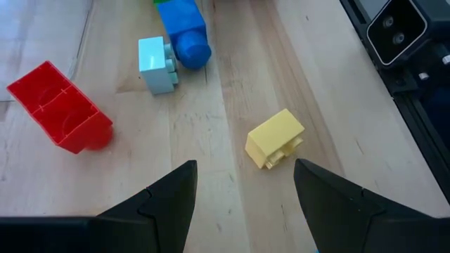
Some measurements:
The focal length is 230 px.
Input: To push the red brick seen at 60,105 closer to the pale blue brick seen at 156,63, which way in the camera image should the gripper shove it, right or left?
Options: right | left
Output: right
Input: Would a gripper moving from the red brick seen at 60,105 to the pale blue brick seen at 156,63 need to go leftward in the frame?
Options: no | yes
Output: no
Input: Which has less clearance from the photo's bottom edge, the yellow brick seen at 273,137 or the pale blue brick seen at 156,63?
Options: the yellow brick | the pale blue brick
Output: the yellow brick
